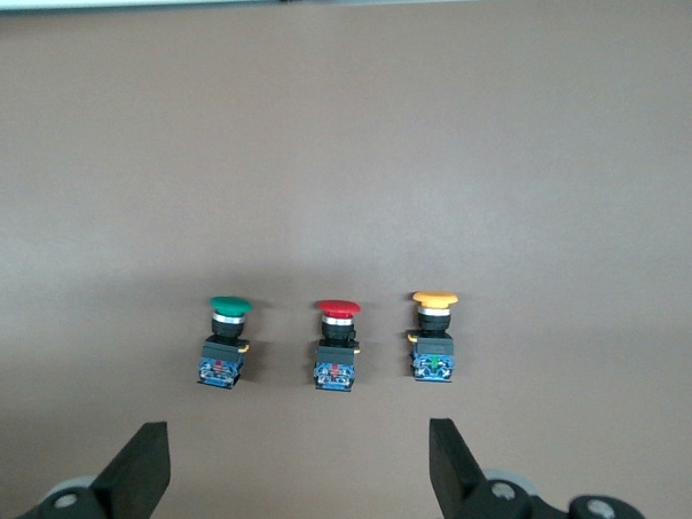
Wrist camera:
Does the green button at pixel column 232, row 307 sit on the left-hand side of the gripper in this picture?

Yes.

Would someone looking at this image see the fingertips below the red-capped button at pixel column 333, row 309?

Yes.

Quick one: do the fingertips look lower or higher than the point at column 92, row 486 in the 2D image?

Higher.

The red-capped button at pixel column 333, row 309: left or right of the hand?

right

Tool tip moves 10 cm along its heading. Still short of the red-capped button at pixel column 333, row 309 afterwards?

Yes.

